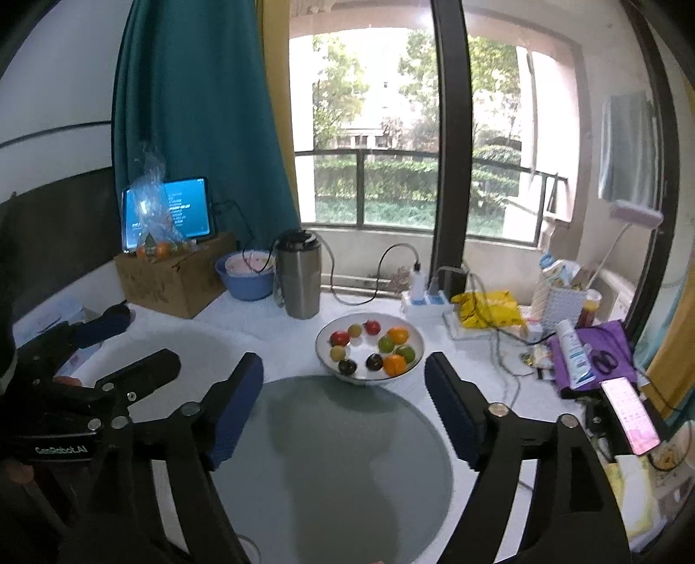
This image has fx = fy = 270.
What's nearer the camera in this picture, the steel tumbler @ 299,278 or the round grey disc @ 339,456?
The round grey disc.
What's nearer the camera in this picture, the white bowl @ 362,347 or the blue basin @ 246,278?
The white bowl.
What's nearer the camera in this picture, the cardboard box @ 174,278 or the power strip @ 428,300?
The cardboard box.
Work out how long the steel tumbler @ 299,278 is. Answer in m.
Around 0.179 m.
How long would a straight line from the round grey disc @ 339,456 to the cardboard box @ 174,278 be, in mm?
Around 444 mm.
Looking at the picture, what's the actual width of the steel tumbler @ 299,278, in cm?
Around 9.1 cm.
